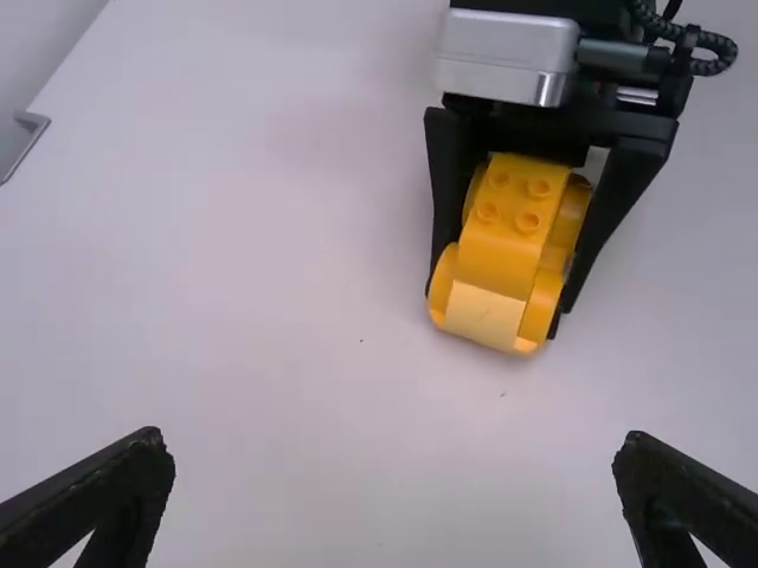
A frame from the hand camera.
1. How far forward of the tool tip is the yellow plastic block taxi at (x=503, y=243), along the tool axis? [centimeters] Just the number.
10.4
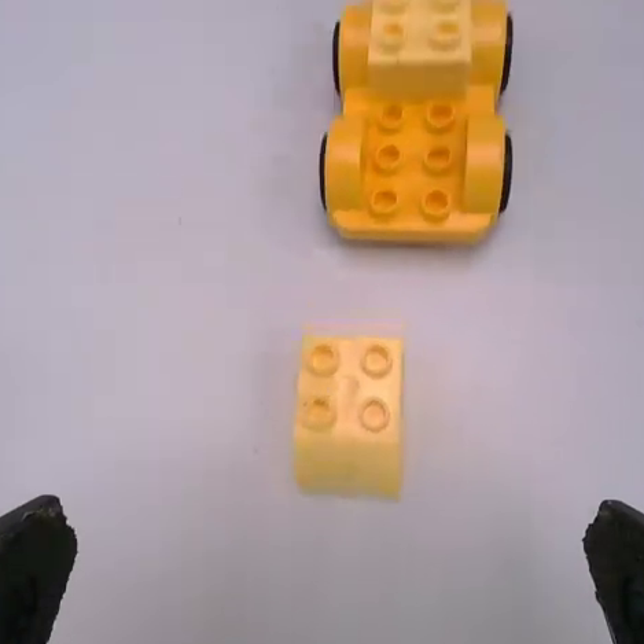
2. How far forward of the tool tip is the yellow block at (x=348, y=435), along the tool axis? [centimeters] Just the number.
5.7
